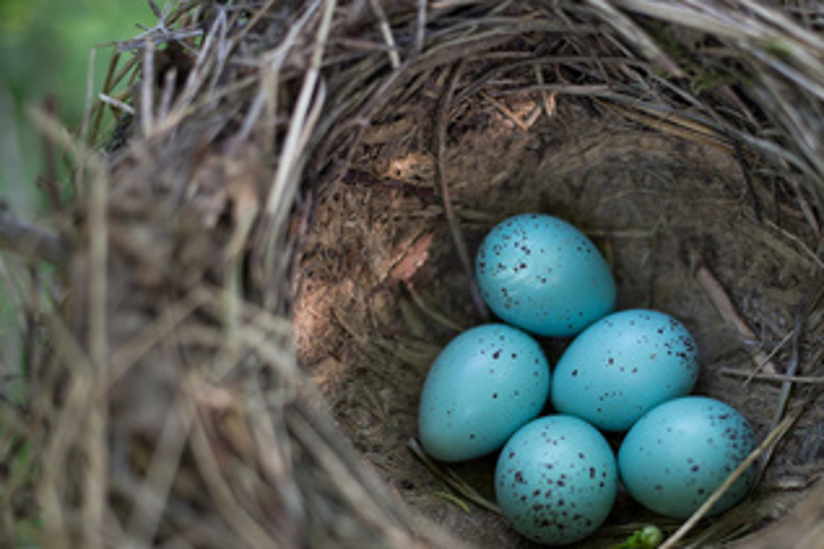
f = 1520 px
Do you know how wide the blue speckled egg located at (x=544, y=277) is, in inches? Number only.
0.8
Find the distance between the twig located at (x=448, y=191) and the camera. Give it in inches. Number only.
11.1
Measure the nest cup located at (x=638, y=219) to the twig located at (x=448, y=191), straight line. Give it in inches. Number only.
1.5
